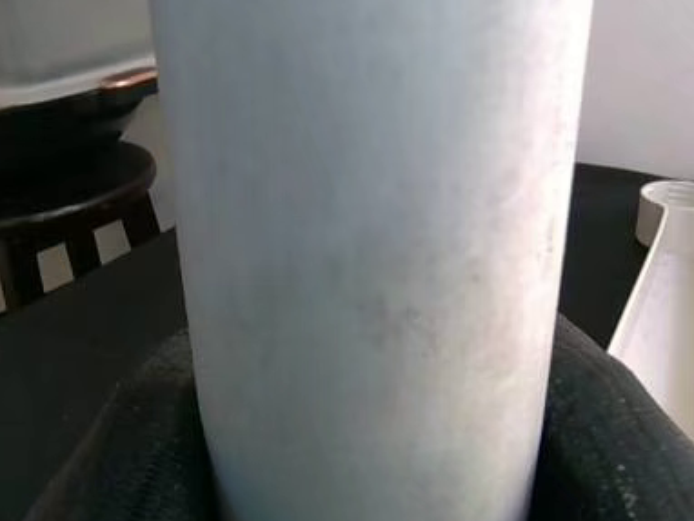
Depth to point (11, 109), please. Tell me briefly. Along the camera's viewing axis, point (11, 109) is 628 millimetres out.
Estimate the camera's range to point (533, 514). Tell me briefly. The depth of point (533, 514) is 72 millimetres.
Which of point (217, 322) and point (129, 207) is at the front, depth-wise? Tell me briefly. Of point (217, 322) and point (129, 207), nearest the camera position is point (217, 322).
